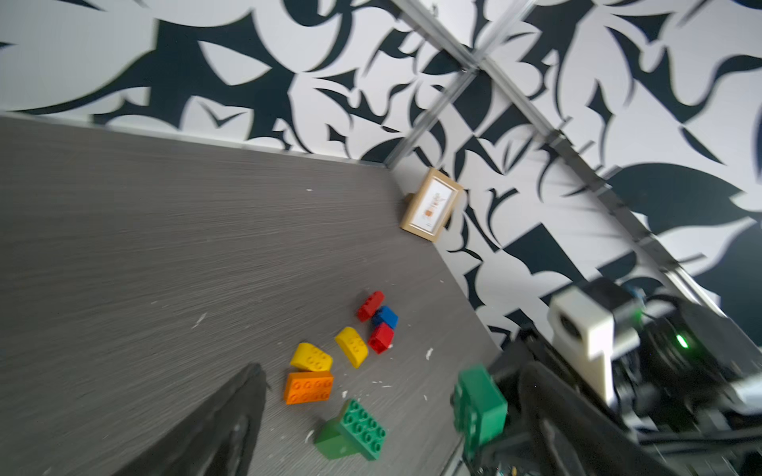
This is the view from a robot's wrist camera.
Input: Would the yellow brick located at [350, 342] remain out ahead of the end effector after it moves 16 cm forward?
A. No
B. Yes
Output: B
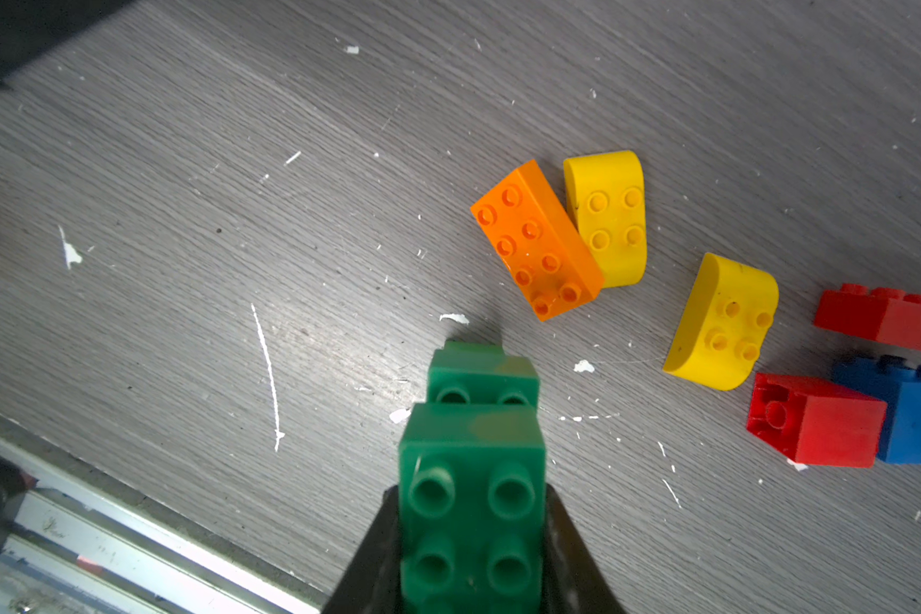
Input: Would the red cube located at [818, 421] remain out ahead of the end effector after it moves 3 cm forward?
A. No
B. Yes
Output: B
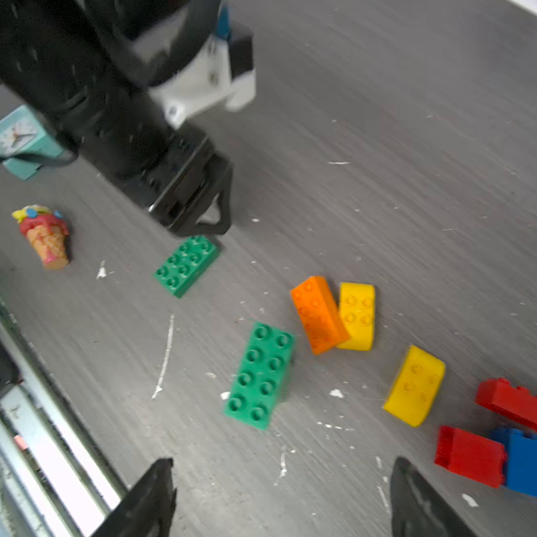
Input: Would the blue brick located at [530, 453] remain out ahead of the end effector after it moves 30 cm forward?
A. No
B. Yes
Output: A
